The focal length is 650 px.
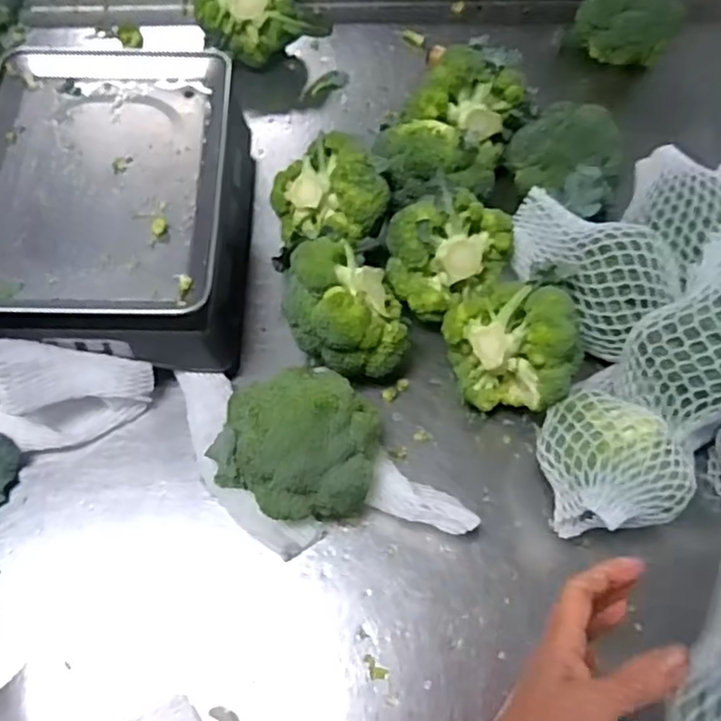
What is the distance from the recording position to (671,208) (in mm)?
670

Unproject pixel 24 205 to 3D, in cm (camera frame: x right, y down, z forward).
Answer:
(-31.9, -14.4, 62.4)

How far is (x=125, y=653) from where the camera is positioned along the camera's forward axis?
529 millimetres

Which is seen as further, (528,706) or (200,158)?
(200,158)

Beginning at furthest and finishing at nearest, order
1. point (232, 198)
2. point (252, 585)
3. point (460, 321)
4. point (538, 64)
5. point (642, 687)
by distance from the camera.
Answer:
1. point (538, 64)
2. point (232, 198)
3. point (460, 321)
4. point (252, 585)
5. point (642, 687)

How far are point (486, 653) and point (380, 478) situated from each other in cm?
17.4

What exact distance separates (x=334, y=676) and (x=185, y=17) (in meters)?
0.827

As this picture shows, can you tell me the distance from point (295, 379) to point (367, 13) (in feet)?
1.992

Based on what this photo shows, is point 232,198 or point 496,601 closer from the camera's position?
point 496,601

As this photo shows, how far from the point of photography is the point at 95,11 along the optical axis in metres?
0.905

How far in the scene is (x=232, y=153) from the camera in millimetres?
701

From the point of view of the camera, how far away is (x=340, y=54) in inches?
34.54

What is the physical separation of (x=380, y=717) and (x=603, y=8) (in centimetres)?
81.4

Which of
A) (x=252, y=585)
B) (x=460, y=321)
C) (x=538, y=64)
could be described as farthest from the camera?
(x=538, y=64)

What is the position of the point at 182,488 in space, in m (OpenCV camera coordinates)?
(-0.168, 0.122, 0.597)

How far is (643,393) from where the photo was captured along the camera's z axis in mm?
572

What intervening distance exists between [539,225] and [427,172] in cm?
12.3

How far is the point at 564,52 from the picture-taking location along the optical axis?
89.0 centimetres

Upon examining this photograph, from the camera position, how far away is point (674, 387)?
55.2cm

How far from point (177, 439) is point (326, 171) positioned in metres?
0.302

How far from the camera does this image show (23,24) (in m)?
0.875

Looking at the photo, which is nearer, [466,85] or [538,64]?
[466,85]

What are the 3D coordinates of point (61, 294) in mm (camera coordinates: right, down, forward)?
(-265, -56, 576)
